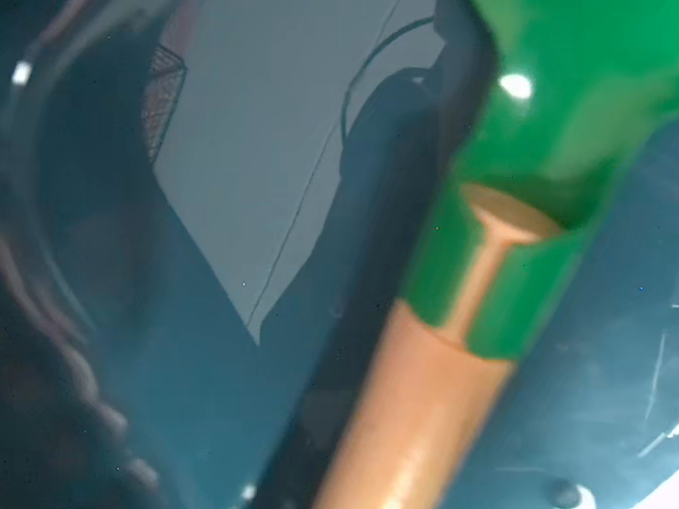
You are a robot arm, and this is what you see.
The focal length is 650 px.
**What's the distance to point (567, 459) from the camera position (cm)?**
11.0

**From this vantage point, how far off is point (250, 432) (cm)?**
12.9

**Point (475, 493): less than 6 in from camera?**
yes

